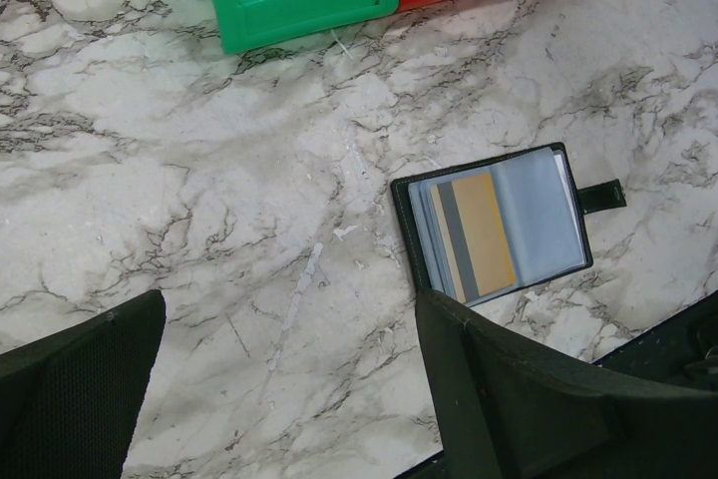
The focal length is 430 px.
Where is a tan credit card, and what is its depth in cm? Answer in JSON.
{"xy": [470, 222], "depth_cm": 31.1}
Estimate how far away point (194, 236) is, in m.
0.276
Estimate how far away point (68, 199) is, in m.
0.258
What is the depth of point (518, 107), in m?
0.340
